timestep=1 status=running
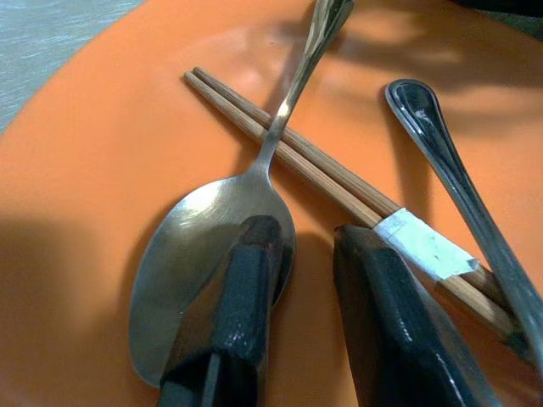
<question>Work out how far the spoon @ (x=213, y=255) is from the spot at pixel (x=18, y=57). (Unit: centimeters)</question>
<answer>They're about 15.6 centimeters apart.</answer>
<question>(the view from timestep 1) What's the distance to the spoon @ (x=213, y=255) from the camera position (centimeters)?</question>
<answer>That's 10.5 centimeters.</answer>
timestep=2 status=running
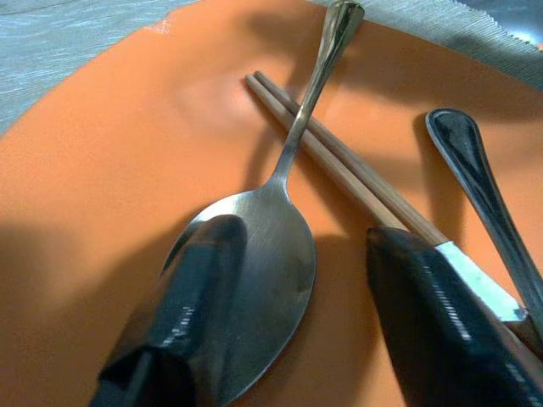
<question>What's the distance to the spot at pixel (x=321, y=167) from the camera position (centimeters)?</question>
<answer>Close to 12.4 centimeters.</answer>
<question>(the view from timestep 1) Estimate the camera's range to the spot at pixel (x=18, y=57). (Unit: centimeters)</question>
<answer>Depth: 17.0 centimeters.</answer>
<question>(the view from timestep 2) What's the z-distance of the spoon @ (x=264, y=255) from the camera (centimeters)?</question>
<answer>I'd say 10.8 centimeters.</answer>
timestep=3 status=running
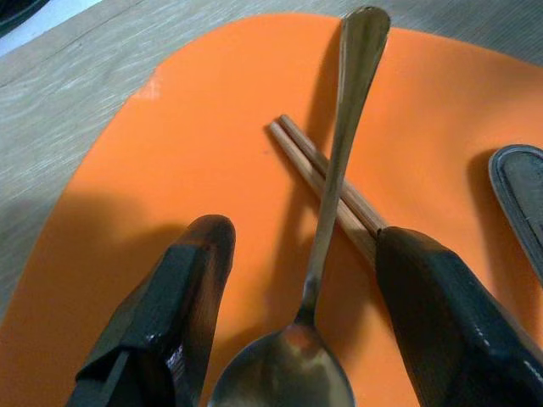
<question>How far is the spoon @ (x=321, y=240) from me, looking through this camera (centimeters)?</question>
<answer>I'd say 11.2 centimeters.</answer>
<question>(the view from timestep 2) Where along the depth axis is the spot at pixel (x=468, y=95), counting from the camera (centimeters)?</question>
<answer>Depth: 15.2 centimeters.</answer>
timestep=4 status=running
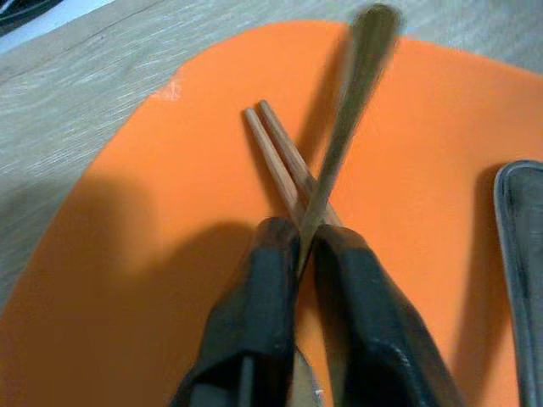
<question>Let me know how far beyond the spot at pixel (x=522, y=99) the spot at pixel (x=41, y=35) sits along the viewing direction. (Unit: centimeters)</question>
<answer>7.4 centimeters behind.</answer>
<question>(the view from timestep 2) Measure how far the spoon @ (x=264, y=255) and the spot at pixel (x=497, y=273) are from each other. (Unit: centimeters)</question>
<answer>Somewhere around 7.2 centimeters.</answer>
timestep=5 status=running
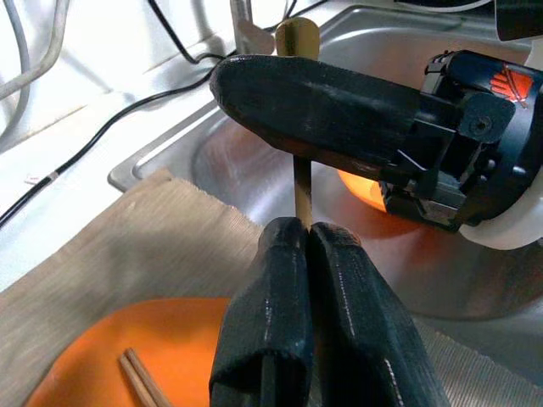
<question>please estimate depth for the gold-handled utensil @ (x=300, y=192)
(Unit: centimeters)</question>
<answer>Estimated at 12.2 centimeters.</answer>
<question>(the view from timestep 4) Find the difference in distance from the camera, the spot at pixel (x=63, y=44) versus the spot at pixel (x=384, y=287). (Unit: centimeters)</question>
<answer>The spot at pixel (x=63, y=44) is 12.6 centimeters farther back.</answer>
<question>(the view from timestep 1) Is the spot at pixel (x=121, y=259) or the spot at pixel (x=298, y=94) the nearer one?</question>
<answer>It's the spot at pixel (x=121, y=259).</answer>
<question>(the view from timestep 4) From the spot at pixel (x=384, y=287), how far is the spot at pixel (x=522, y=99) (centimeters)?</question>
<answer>~10.5 centimeters</answer>
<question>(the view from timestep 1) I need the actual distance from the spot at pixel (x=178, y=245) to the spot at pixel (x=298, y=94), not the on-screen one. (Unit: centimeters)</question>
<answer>About 7.3 centimeters apart.</answer>
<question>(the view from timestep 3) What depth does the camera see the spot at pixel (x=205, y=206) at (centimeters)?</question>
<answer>The camera is 13.2 centimeters from the spot at pixel (x=205, y=206).</answer>
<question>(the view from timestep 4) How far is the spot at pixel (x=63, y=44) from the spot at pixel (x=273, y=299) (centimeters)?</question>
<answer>Straight line: 20.7 centimeters.</answer>
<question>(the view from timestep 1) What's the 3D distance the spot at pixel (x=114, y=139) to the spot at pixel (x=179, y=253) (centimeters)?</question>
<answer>About 5.5 centimeters.</answer>
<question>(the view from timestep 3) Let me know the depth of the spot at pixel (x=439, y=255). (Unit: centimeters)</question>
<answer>Looks like 7.5 centimeters.</answer>
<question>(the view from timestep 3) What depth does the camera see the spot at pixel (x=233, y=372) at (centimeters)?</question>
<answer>I'd estimate 9.9 centimeters.</answer>
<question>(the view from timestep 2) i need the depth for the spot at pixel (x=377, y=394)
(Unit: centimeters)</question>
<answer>It's roughly 8.3 centimeters from the lens.</answer>
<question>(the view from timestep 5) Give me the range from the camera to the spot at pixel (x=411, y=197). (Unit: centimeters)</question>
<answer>Estimated at 12.1 centimeters.</answer>
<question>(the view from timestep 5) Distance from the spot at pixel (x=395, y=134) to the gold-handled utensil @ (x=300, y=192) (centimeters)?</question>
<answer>~3.8 centimeters</answer>
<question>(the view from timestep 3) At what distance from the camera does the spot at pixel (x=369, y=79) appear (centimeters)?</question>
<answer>It's roughly 13.2 centimeters from the lens.</answer>
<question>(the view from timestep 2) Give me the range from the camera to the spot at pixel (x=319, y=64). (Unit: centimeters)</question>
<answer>The spot at pixel (x=319, y=64) sits about 15.1 centimeters away.</answer>
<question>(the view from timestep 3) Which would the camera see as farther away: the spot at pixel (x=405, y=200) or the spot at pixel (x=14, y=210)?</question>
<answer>The spot at pixel (x=14, y=210) is the farther one.</answer>
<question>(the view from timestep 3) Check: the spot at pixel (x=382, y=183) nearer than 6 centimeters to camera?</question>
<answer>Nope</answer>
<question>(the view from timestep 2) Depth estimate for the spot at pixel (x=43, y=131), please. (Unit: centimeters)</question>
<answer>Maybe 12.8 centimeters.</answer>
